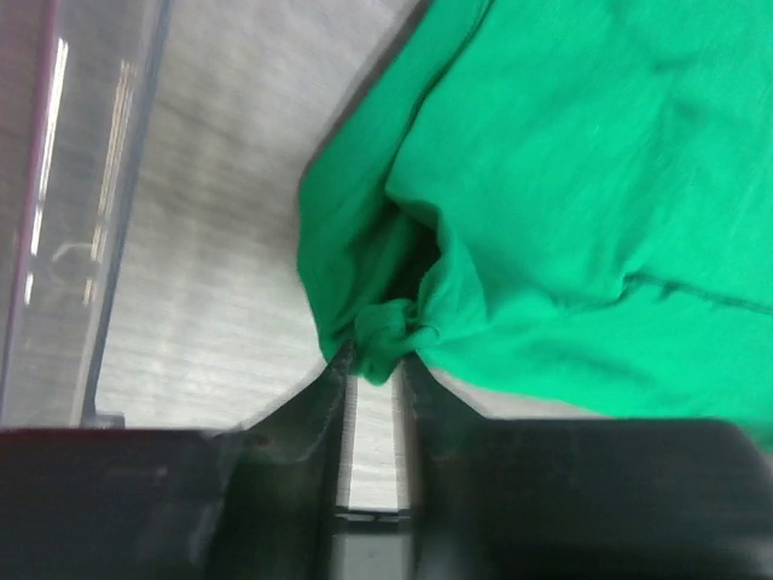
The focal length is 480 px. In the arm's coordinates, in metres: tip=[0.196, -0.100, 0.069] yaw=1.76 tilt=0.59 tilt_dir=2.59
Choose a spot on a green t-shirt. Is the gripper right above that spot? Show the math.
Green t-shirt: pixel (562, 157)
Going straight down, the gripper lands at: (371, 343)
Offset right in the image ≈ 0.113 m
Offset up in the image ≈ 0.043 m
Image right, in the arm's axes = (cos(yaw), sin(yaw)) = (cos(1.76), sin(1.76)) = (-0.188, 0.982)
Image up, in the arm's axes = (-sin(yaw), cos(yaw)) = (-0.982, -0.188)
Move = offset right × image right + offset up × image up = 0.113 × (-0.188, 0.982) + 0.043 × (-0.982, -0.188) = (-0.063, 0.103) m
Target = tip + move = (0.196, -0.100) + (-0.063, 0.103) = (0.133, 0.003) m
Distance to move = √((-0.063)² + 0.103²) = 0.121 m
Lined up (within 0.02 m)? 0.121 ≥ 0.02, so no
